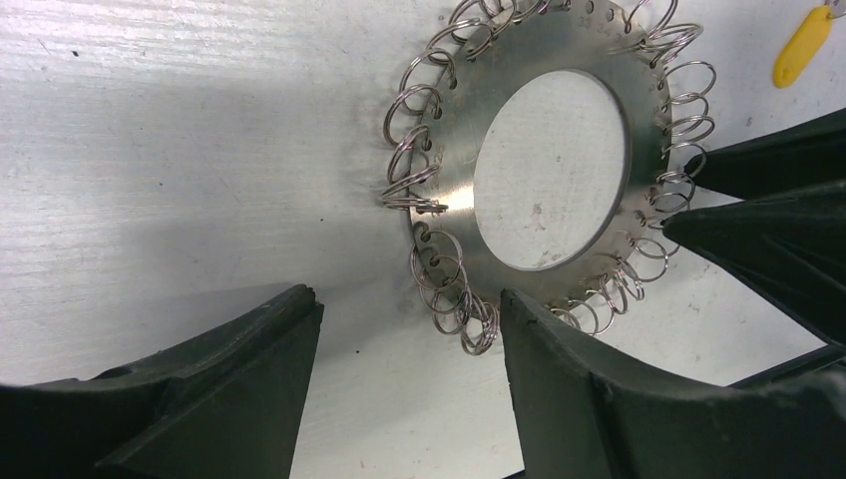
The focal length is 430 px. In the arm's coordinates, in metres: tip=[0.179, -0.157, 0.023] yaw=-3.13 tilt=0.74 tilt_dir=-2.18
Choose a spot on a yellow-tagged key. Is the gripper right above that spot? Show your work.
Yellow-tagged key: at (809, 39)
Spot straight below the gripper: (386, 276)
Offset right in the picture ~ 0.253 m
Offset up in the picture ~ 0.099 m
Picture right, in the arm's axes = (cos(yaw), sin(yaw)) = (cos(-3.13), sin(-3.13)) = (-1.000, -0.012)
Picture up, in the arm's axes = (-sin(yaw), cos(yaw)) = (0.012, -1.000)
Move = offset right * picture right + offset up * picture up = 0.253 * (-1.000, -0.012) + 0.099 * (0.012, -1.000) = (-0.252, -0.102) m
Target = tip + move = (0.179, -0.157) + (-0.252, -0.102) = (-0.073, -0.259) m
Distance to move = sqrt((-0.252)**2 + (-0.102)**2) = 0.272 m
Lined up (within 0.02 m)? 0.272 >= 0.02, so no
